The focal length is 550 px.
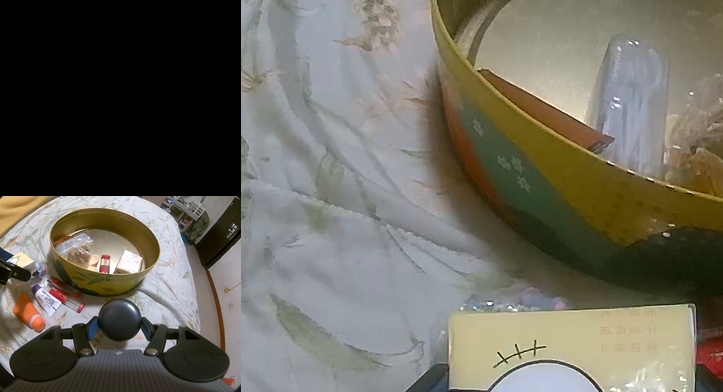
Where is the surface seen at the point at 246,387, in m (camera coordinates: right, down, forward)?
(-0.103, 0.077, 0.207)

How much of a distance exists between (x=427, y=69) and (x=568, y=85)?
8.0 cm

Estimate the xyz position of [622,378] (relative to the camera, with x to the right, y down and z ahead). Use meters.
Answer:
(0.035, 0.047, 0.132)

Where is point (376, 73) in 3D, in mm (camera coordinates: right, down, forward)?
(-61, -69, 301)

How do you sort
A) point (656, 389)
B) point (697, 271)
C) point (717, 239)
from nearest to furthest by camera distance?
point (656, 389) < point (717, 239) < point (697, 271)

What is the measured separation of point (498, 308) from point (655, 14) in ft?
0.730

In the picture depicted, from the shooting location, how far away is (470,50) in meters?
0.316

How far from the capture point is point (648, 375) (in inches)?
5.15

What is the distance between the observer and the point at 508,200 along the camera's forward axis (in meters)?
0.244

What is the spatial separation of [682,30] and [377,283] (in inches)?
9.61

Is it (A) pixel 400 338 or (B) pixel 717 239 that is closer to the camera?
(B) pixel 717 239

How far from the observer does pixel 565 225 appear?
0.225 m

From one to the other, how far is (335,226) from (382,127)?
62 mm

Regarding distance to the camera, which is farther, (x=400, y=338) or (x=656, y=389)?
(x=400, y=338)

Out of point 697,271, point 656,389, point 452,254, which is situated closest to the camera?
point 656,389

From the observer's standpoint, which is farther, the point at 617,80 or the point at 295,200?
the point at 295,200

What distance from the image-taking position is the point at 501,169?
231mm

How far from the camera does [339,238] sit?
0.808 feet

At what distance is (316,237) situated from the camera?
0.246 meters

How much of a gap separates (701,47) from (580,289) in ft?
0.602

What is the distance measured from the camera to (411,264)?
24.3 centimetres

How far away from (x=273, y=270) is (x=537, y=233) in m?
0.122

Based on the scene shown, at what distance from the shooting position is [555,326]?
14.5cm
